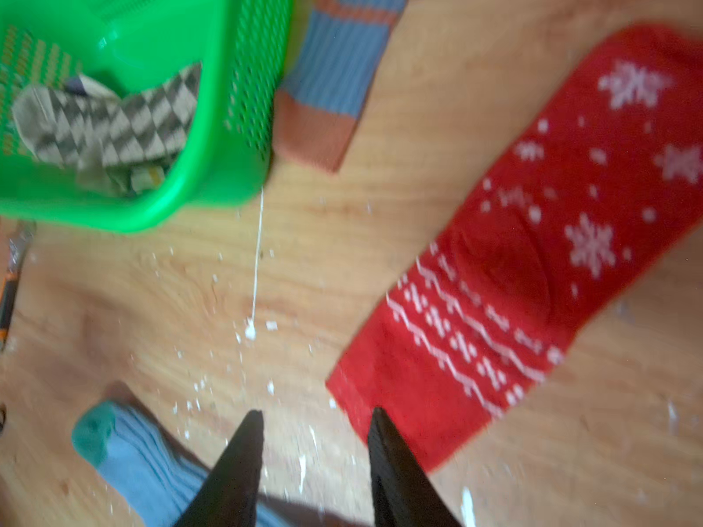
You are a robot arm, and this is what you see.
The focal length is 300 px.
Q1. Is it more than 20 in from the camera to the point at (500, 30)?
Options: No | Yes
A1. No

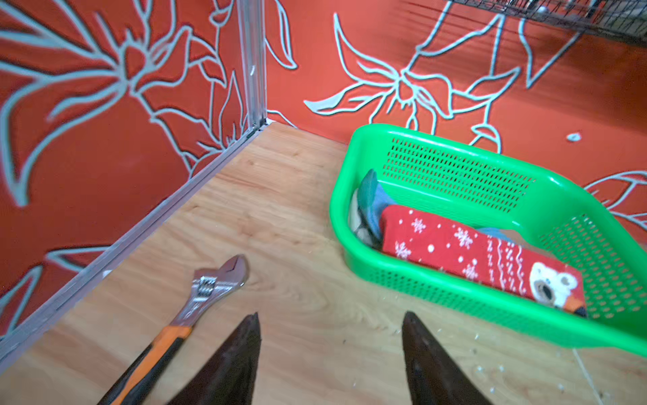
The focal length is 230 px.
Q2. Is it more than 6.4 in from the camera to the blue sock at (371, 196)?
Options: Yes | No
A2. Yes

